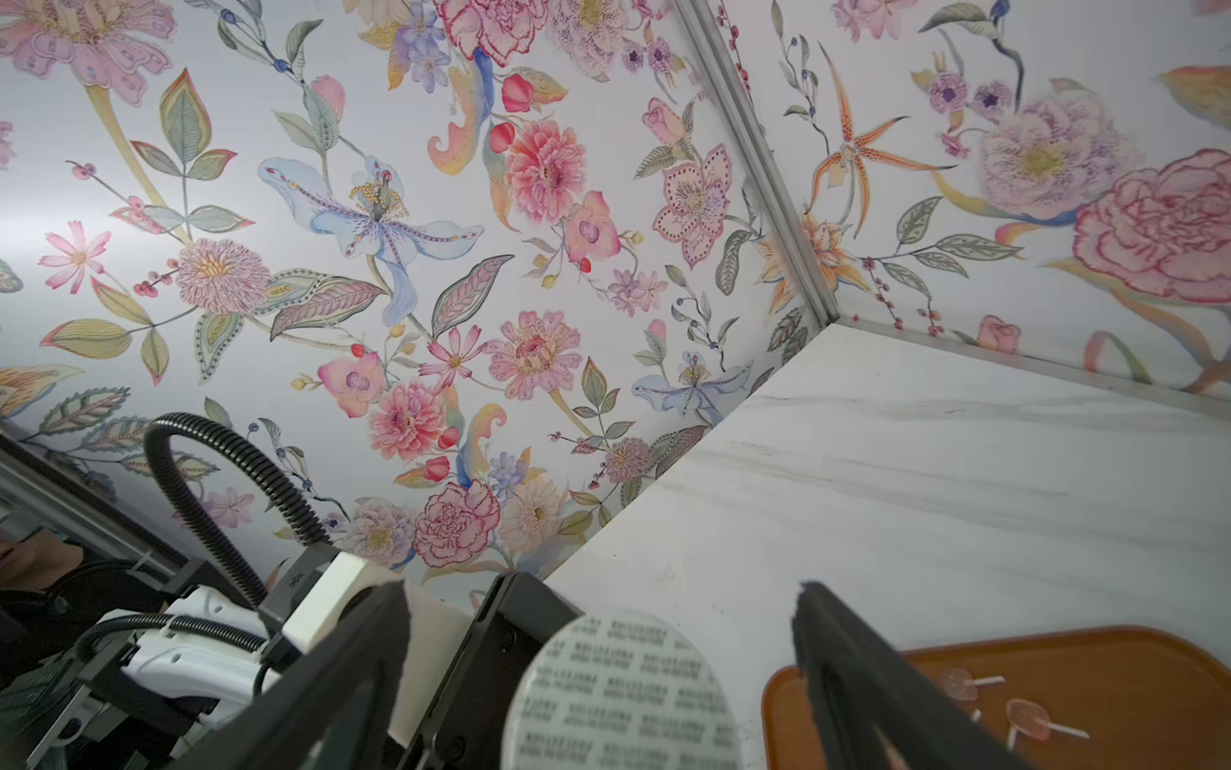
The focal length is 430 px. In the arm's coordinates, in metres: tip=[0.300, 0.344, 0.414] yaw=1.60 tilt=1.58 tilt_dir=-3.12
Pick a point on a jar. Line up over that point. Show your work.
Jar: pixel (618, 695)
Where the gripper would land: (622, 635)
Offset right in the picture ~ -0.003 m
Offset up in the picture ~ -0.010 m
Picture right, in the arm's axes = (cos(yaw), sin(yaw)) = (cos(1.60), sin(1.60)) = (-0.029, 1.000)
Picture up, in the arm's axes = (-sin(yaw), cos(yaw)) = (-1.000, -0.029)
Move = offset right * picture right + offset up * picture up = -0.003 * (-0.029, 1.000) + (-0.010) * (-1.000, -0.029) = (0.010, -0.003) m
New position = tip + move = (0.300, 0.344) + (0.010, -0.003) = (0.310, 0.341) m
Length of the move = sqrt(0.010**2 + (-0.003)**2) = 0.010 m
Lined up to begin with (within 0.02 m)? 0.010 < 0.02, so yes
